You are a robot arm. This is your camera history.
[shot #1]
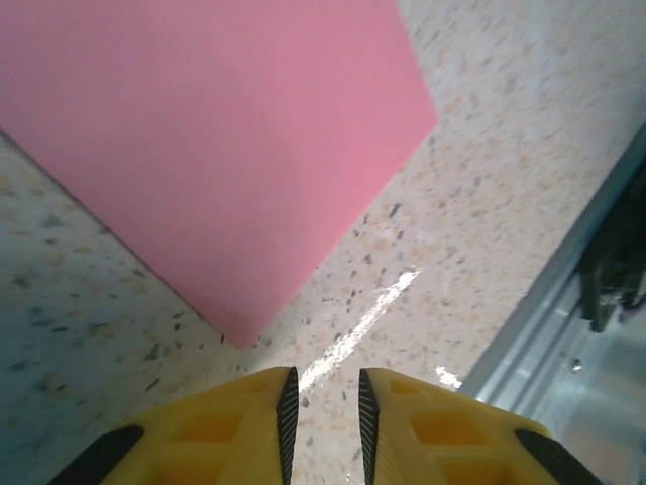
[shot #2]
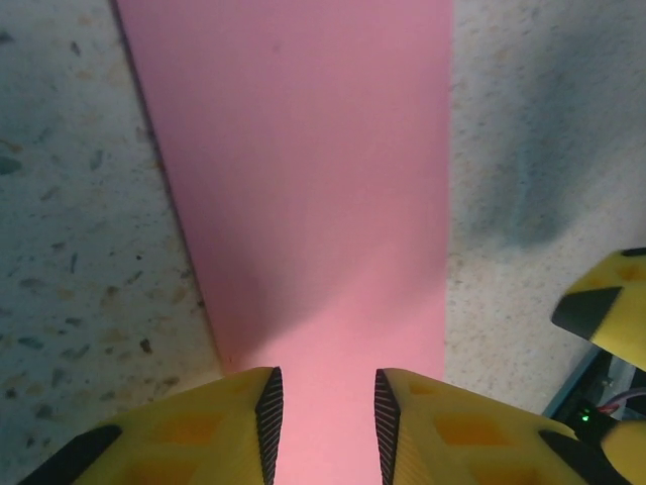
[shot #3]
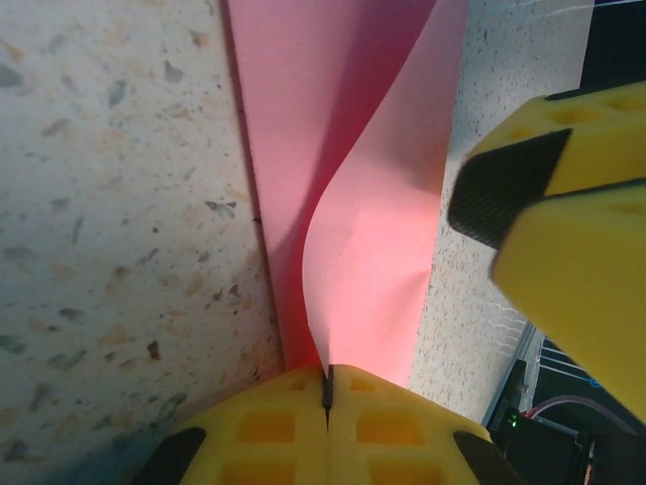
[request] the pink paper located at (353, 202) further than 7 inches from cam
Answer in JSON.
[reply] {"estimate": false}
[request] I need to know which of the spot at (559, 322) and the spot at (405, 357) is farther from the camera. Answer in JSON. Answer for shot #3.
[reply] {"estimate": "spot at (405, 357)"}
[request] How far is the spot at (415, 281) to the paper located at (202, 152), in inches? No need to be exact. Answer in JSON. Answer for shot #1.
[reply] {"estimate_in": 3}
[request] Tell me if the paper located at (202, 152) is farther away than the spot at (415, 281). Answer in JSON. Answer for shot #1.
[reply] {"estimate": false}
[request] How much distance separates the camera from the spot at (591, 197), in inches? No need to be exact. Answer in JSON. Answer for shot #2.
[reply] {"estimate_in": 10}
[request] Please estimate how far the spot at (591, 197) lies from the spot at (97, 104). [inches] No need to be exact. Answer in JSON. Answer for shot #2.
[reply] {"estimate_in": 11}
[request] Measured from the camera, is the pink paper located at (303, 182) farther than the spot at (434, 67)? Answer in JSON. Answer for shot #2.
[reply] {"estimate": false}
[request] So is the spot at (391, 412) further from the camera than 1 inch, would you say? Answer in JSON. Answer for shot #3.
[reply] {"estimate": true}
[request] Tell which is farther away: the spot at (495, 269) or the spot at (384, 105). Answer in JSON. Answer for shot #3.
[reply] {"estimate": "spot at (384, 105)"}
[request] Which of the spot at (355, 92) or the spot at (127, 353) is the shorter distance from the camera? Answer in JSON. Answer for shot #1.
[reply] {"estimate": "spot at (127, 353)"}
